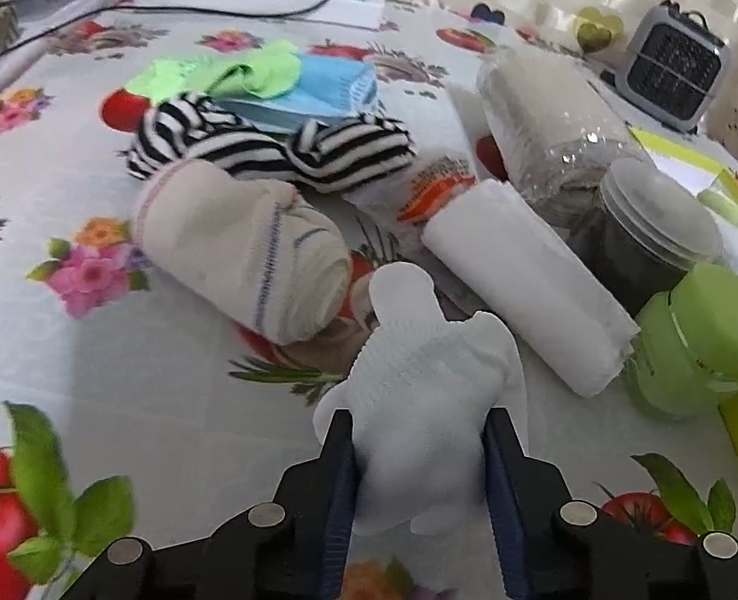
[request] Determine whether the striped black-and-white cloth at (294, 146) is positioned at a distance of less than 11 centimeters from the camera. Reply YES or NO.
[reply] NO
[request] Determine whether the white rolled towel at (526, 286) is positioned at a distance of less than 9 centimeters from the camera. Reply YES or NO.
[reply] NO
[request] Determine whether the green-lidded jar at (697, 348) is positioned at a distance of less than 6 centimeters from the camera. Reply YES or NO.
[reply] NO
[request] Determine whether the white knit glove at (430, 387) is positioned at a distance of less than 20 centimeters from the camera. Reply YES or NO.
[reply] YES
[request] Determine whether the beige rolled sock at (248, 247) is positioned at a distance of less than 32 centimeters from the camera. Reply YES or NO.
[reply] YES
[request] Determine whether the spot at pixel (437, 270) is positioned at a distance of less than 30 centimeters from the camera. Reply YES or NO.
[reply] YES
